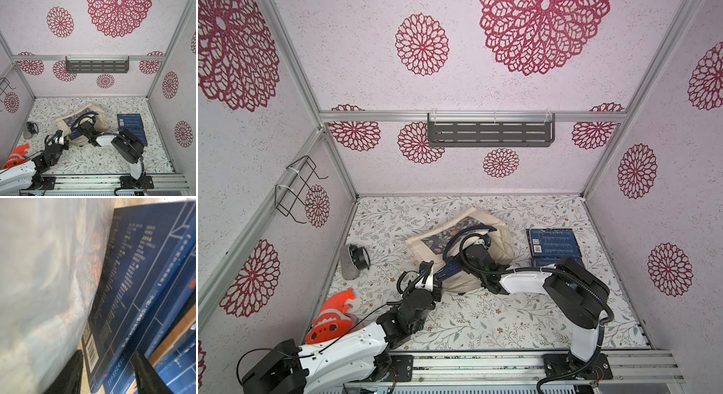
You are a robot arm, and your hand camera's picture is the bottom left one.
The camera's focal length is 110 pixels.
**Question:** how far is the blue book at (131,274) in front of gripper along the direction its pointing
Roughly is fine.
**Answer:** The blue book at (131,274) is 1 inch ahead.

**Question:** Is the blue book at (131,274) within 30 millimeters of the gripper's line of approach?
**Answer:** no

